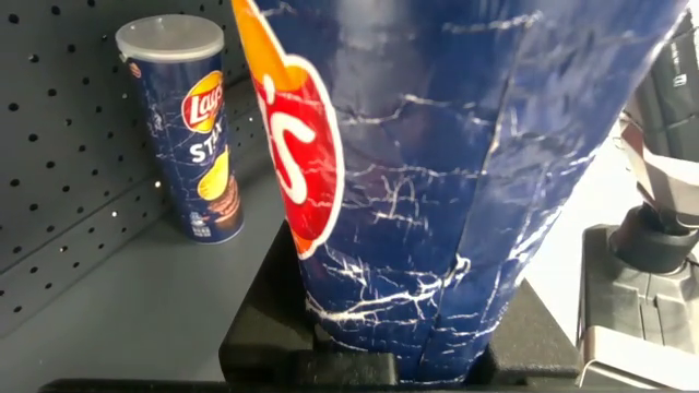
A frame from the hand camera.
(1) How far is the can near (190,131) from where the picture was taken, in meters? Reply in plain English.
Solution: Its depth is about 0.273 m.
(2) How far is the surface at (189,294) from where the picture was taken, in meters? Reply in plain English.
Solution: Its depth is about 0.325 m.
(3) How far is the surface at (107,92) from where the picture was taken, in meters? Reply in plain English.
Solution: Its depth is about 0.284 m.
(4) How far is the surface at (583,282) from where the picture was taken, in meters? Reply in plain English.
Solution: Its depth is about 0.480 m.
(5) How far is the surface at (225,313) from where the picture was taken, in meters? Reply in plain English.
Solution: Its depth is about 0.317 m.
